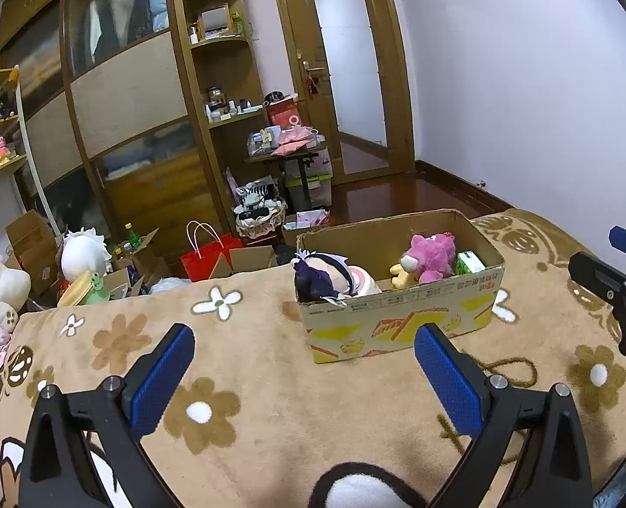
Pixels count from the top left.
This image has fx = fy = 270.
**Question:** How far is the cardboard box near (399, 313) from where the picture was taken in centimetres? Round it.
**Answer:** 27

**Question:** Can you measure the point at (512, 191) to the dark-haired doll near (330, 275) in centimetres? Round it.
**Answer:** 149

**Question:** Is it the case that the point at (387, 230) is closer to the camera than the point at (225, 370)? Reply YES or NO.
**Answer:** NO.

**Question:** Estimate the distance between the camera and the point at (372, 144). (Unit: centimetres) Round it.
**Answer:** 198

**Question:** The flowered blanket near (244, 356) — depth in centimetres? Round it.
**Answer:** 34

**Question:** Am I right that the point at (316, 300) is closer to the camera than the pink plush near (431, 257), or not? Reply YES or NO.
**Answer:** YES.

